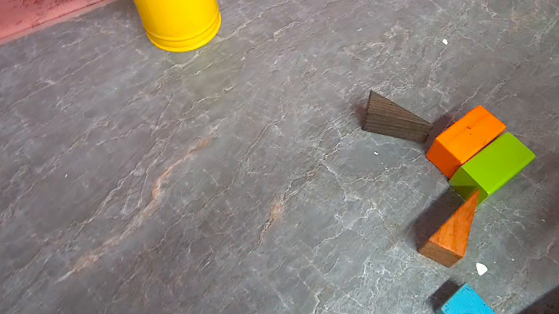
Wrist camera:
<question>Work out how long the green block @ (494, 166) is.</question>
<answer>2.7 inches</answer>
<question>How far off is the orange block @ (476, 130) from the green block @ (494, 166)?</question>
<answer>1.3 inches</answer>
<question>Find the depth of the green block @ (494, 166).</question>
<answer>11.9 inches</answer>
